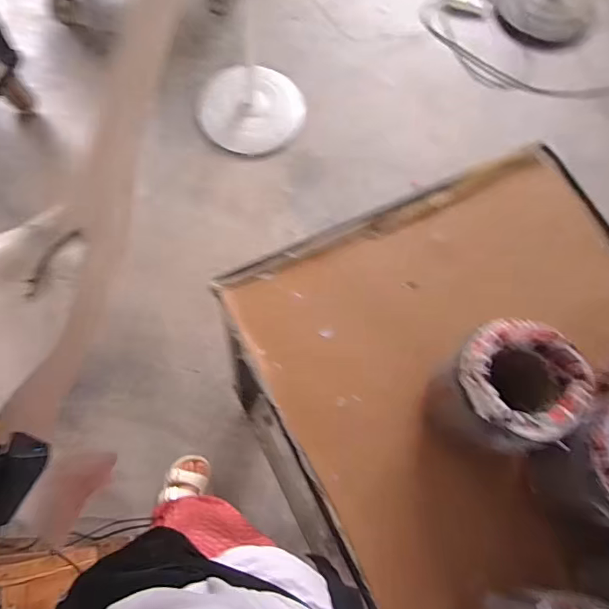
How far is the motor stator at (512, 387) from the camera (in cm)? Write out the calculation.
Opposite edges: (429, 387), (599, 387)
Real size ≈ 21.4 cm
Apparent size = 599 - 429 = 170 px
Focal length ≈ 480 px
Depth = focal length · real size / apparent size = 480 · 21.4 / 170 = 60.4 cm
